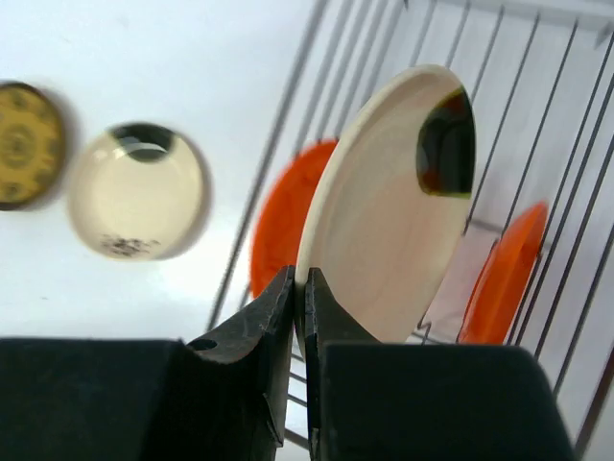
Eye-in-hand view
What's the distance from my viewpoint to the held cream plate at (x=384, y=220) (m)? Just the number.
0.193
Find how much deeper point (x=323, y=33) is than point (x=389, y=239) in this image. [m] Just the number.
0.196
Is the distance from the camera to point (x=240, y=287) greater than the distance to point (x=400, y=243)?
yes
In terms of distance to the camera, which is greater: point (x=589, y=365) or point (x=223, y=335)?
point (x=589, y=365)
